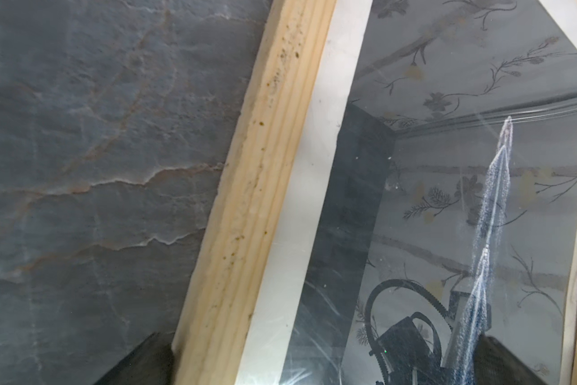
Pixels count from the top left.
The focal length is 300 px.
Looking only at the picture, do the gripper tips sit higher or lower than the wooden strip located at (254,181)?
lower
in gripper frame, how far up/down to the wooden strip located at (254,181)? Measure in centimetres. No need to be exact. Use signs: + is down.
-4
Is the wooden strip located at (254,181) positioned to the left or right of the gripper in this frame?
left
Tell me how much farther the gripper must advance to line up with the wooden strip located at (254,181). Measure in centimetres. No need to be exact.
3
